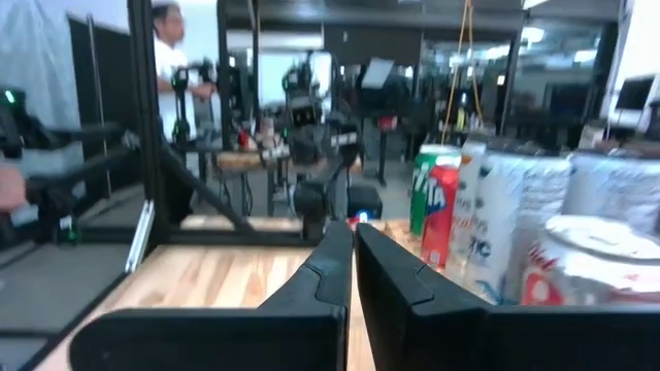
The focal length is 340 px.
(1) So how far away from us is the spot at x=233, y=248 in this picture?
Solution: around 0.826m
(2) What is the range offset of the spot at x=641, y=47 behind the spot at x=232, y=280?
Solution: around 2.758m
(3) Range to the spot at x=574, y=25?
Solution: around 4.025m
